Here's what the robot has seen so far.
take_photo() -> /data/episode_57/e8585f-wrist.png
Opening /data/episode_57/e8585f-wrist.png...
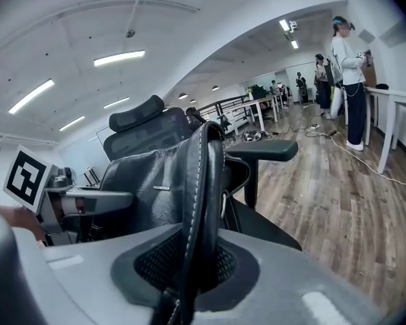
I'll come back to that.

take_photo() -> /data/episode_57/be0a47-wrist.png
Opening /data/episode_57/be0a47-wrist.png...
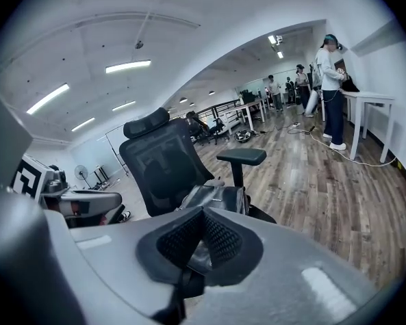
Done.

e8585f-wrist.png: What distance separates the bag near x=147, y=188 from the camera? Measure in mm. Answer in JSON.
{"value_mm": 151}
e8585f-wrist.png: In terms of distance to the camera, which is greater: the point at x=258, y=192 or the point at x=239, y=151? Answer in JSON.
{"value": "point at x=258, y=192"}
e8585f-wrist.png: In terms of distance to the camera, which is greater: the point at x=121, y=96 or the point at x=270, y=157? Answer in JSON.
{"value": "point at x=121, y=96"}
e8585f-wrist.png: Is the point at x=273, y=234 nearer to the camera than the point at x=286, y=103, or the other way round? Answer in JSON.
{"value": "point at x=273, y=234"}
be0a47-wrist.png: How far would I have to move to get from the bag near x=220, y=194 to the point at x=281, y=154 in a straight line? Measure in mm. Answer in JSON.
{"value_mm": 1421}
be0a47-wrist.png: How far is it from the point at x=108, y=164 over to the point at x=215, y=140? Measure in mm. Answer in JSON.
{"value_mm": 5491}
